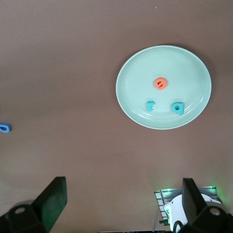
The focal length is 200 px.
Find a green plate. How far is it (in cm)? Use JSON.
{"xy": [138, 72], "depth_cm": 42.3}
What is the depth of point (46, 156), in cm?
60.6
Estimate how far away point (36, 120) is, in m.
0.53
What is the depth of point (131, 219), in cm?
77.5
